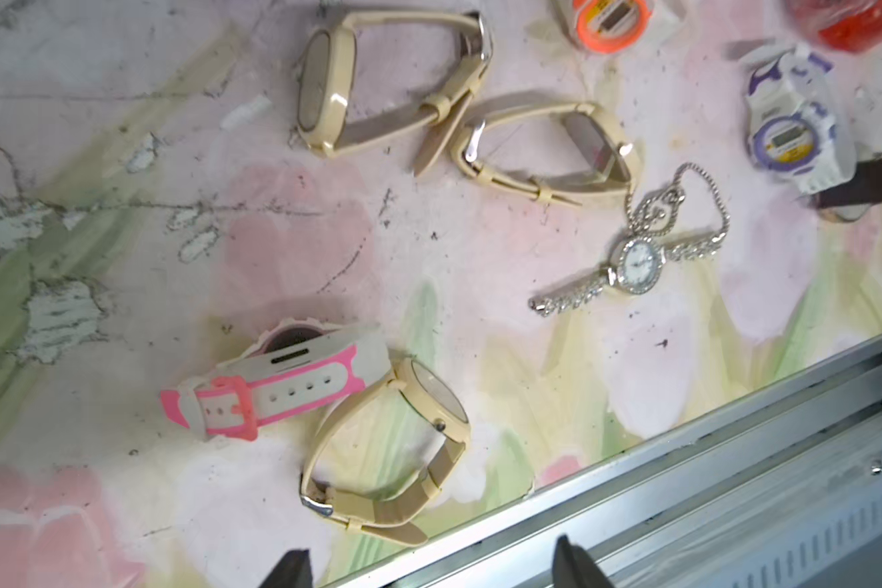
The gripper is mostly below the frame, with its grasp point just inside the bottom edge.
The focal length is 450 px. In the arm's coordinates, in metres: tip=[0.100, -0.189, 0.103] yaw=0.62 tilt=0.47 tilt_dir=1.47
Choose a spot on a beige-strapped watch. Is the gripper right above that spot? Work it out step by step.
Beige-strapped watch: at (379, 517)
Going straight down, the gripper lands at: (360, 424)
Gap right in the picture ≈ 0.005 m
Gap up in the picture ≈ -0.033 m
Picture right, in the arm's axes = (cos(yaw), sin(yaw)) = (cos(0.62), sin(0.62)) = (0.814, 0.581)
Picture up, in the arm's axes = (-sin(yaw), cos(yaw)) = (-0.581, 0.814)
Move = gap right × picture right + gap up × picture up = 0.005 × (0.814, 0.581) + (-0.033) × (-0.581, 0.814) = (0.023, -0.024) m
New position = tip + move = (0.100, -0.189) + (0.023, -0.024) = (0.123, -0.213) m
Length of the move = √(0.023² + (-0.024)²) = 0.033 m
Lined up (within 0.02 m)? 0.033 ≥ 0.02, so no
